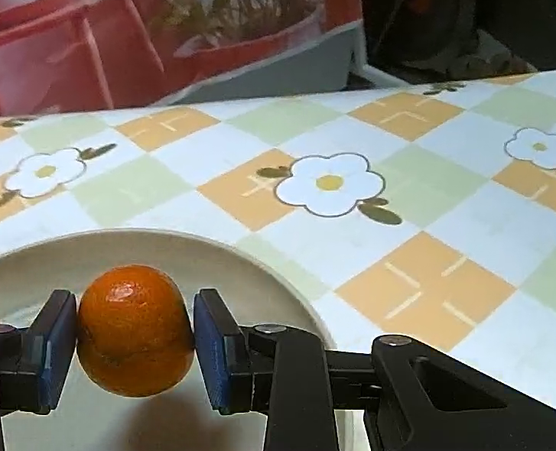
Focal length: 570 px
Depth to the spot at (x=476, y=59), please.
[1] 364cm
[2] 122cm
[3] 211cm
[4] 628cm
[2] 122cm
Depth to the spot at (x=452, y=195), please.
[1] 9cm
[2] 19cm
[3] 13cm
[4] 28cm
[4] 28cm
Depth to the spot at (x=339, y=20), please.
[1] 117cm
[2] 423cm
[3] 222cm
[1] 117cm
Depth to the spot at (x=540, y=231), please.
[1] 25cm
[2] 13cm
[1] 25cm
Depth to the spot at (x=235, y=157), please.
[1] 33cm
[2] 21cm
[1] 33cm
